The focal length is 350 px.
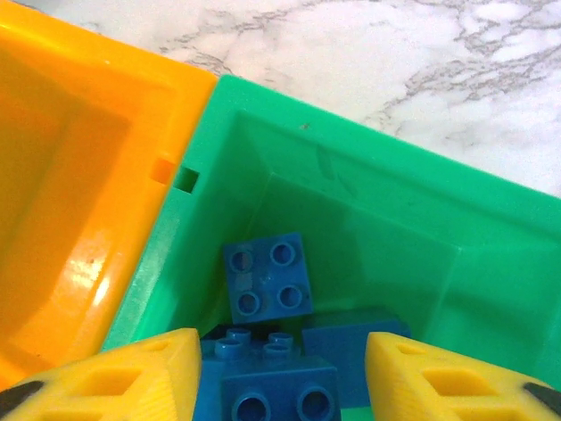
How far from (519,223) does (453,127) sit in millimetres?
96

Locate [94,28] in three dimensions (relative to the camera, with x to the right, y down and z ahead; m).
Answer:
(-0.111, -0.108, 0.208)

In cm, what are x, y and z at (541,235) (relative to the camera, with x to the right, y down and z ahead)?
(7.2, 0.7, 9.6)

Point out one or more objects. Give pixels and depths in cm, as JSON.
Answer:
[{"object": "blue studded plastic brick", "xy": [273, 392], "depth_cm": 8.9}]

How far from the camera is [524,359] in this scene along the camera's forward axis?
3.87 inches

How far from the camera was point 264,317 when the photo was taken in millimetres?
133

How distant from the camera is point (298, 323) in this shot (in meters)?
0.159

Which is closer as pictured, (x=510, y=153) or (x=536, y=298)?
(x=536, y=298)

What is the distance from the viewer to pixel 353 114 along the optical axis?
18.3 centimetres

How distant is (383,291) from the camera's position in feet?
0.549

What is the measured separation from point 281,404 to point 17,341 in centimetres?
17.2

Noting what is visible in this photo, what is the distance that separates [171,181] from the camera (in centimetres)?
10.5

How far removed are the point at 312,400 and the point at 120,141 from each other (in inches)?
6.54

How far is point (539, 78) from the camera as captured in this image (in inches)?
6.86

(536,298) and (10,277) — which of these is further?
(10,277)

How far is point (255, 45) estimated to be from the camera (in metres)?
0.194

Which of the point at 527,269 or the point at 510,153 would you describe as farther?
the point at 510,153

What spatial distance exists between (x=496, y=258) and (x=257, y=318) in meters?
0.092
